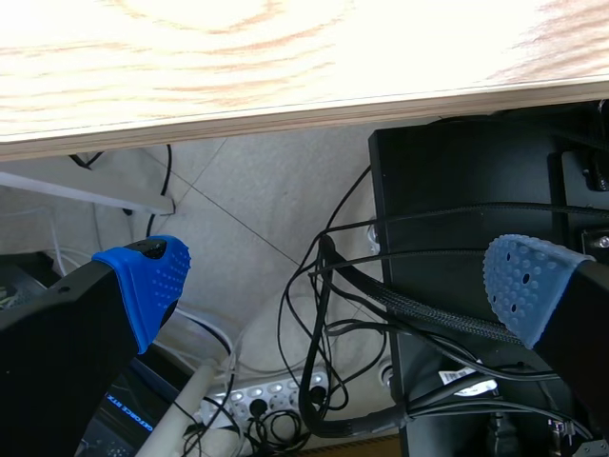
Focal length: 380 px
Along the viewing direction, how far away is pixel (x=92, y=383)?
Depth: 7.7 cm.
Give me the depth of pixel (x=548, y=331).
It's about 8.6 cm away.
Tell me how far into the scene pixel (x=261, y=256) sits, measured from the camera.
The depth is 79.1 cm.
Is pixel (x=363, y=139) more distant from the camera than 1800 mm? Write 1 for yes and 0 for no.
0
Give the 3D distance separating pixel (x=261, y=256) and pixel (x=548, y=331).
About 72.2 cm.
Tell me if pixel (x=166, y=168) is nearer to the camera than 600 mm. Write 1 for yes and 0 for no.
0
